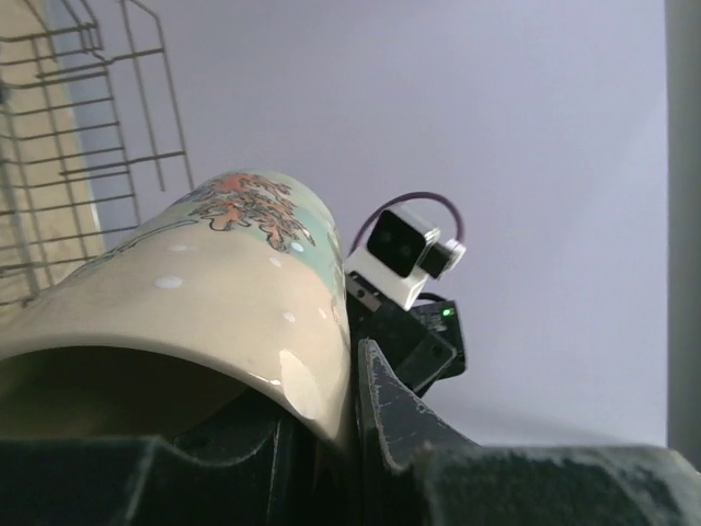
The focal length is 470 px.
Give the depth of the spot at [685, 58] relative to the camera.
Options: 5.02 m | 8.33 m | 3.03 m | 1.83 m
1.83 m
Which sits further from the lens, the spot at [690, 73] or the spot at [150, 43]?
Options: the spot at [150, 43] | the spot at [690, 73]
the spot at [690, 73]
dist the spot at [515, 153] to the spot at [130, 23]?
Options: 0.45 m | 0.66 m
0.66 m
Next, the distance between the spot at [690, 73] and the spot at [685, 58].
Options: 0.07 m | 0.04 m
0.07 m
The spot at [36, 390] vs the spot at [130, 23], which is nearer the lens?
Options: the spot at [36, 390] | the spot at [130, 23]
the spot at [36, 390]
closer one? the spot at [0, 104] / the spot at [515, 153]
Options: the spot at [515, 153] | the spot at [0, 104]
the spot at [0, 104]
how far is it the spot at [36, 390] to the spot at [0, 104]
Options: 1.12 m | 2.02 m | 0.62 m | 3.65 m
0.62 m
